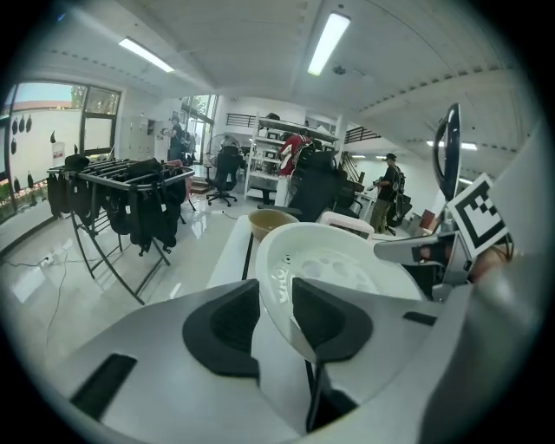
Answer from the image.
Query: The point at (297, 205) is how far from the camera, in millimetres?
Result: 1110mm
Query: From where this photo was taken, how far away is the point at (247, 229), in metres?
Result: 0.318m
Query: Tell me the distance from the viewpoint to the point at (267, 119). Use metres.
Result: 2.350m
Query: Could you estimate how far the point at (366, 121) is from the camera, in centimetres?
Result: 267.2cm
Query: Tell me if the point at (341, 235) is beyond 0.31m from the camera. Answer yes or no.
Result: no
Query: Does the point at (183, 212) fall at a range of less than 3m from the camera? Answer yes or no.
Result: yes
